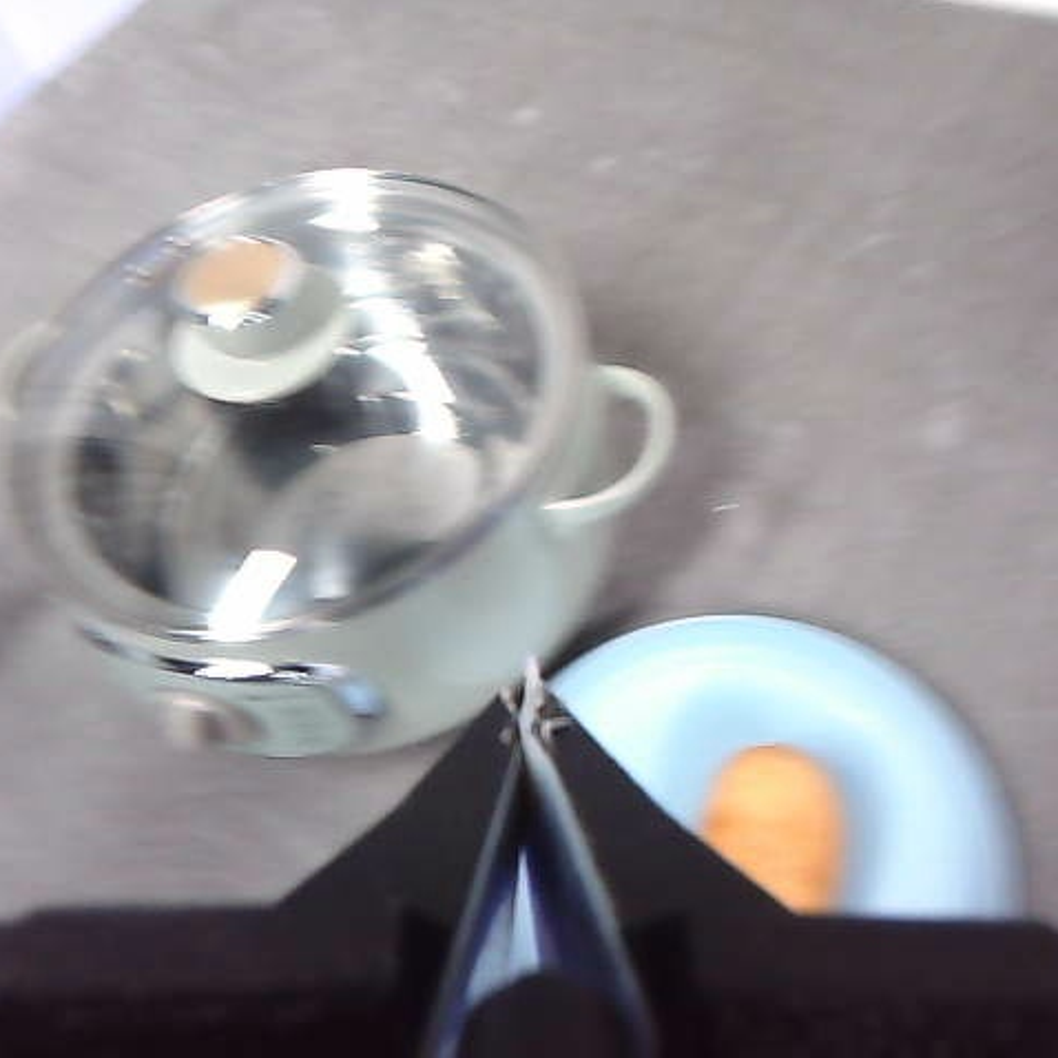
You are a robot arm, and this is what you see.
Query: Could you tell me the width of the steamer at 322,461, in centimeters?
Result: 23.1 centimeters
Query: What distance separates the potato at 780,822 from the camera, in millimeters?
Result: 356 millimeters
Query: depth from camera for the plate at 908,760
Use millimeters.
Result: 407 millimeters
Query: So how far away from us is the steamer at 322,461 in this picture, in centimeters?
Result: 53.3 centimeters
